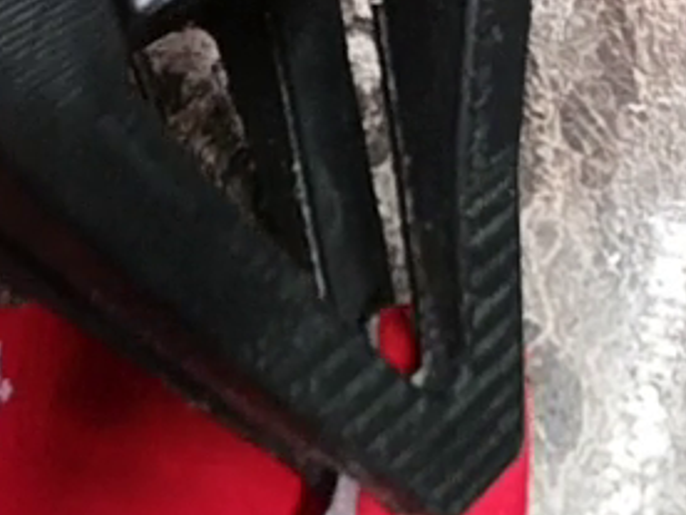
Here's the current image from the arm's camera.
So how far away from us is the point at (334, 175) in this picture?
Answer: 9.9 cm
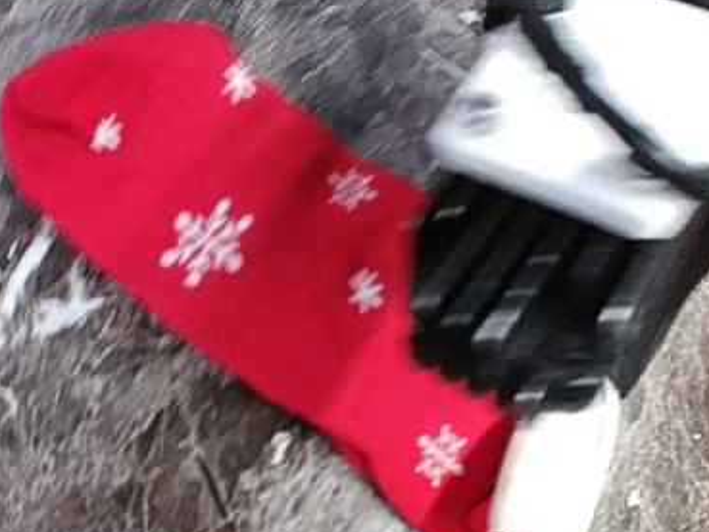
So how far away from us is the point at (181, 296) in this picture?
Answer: 16.8 cm
